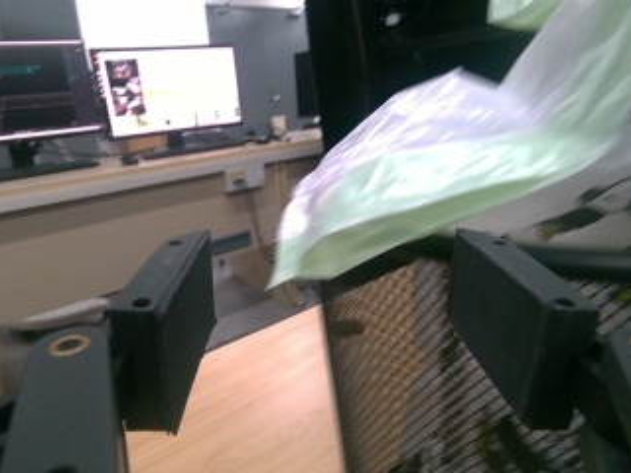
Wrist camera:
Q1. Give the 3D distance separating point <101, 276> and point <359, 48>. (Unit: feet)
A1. The distance is about 3.9 ft.

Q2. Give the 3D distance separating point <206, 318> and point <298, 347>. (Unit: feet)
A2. The distance is about 1.6 ft.

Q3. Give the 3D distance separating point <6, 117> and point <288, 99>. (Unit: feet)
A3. The distance is about 11.5 ft.

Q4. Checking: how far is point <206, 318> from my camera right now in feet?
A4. Somewhere near 0.3 ft.

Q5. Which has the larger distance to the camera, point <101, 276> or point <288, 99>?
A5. Point <288, 99> is the farther one.

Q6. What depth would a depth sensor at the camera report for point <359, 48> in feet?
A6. Point <359, 48> sits about 4.8 ft away.

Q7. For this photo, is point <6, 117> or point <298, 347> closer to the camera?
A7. Point <298, 347> is closer to the camera.

